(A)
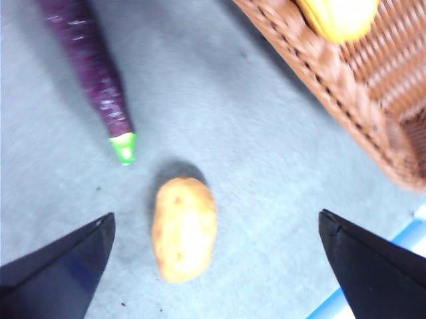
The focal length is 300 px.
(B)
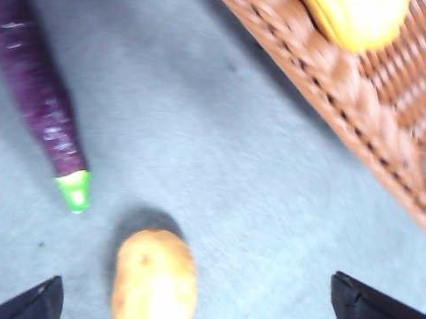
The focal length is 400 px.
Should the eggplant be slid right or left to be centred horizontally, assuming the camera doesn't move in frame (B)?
Right
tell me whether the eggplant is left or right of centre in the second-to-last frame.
Left
